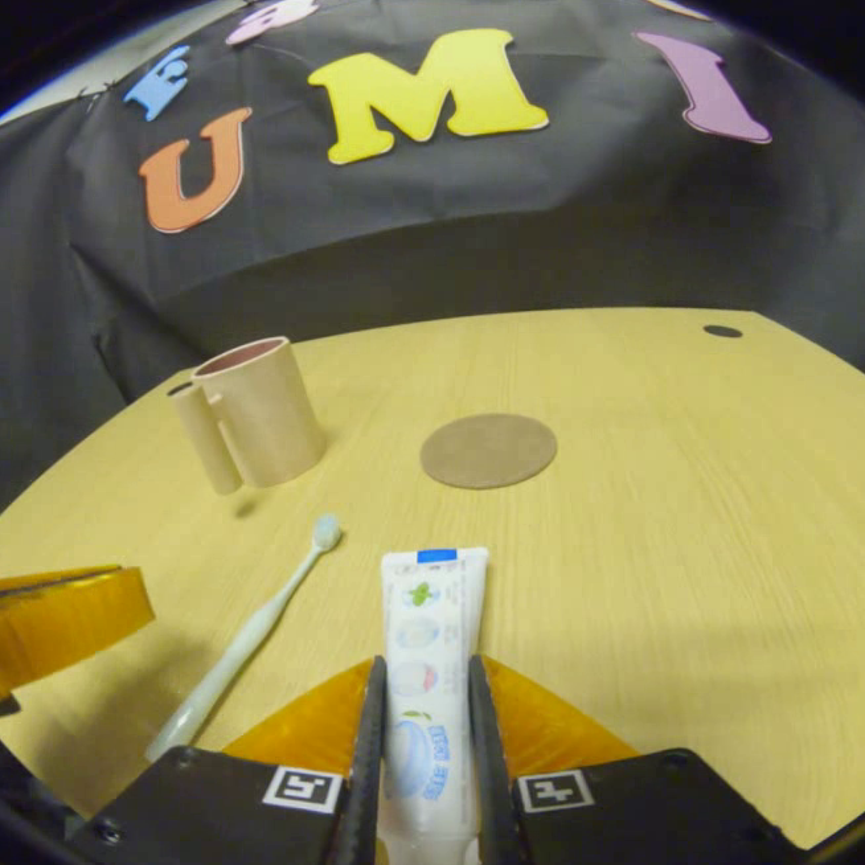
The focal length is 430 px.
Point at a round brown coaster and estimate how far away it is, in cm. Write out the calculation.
Position in the image: (488, 450)
Opposite edges: (419, 461), (556, 441)
Apparent size = √((556 - 419)² + (461 - 441)²) = 138 px
Actual size ≈ 9.2 cm
Depth = focal length × actual size / apparent size = 430 × 9.2 / 138 = 28.7 cm
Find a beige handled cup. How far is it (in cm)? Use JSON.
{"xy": [261, 410], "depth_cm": 26.5}
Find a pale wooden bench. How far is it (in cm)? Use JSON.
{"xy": [712, 523], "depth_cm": 18.3}
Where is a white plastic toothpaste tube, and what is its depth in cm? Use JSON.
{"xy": [425, 656], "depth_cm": 13.1}
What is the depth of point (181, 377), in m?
0.714
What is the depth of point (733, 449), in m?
0.229
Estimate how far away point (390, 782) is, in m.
0.104
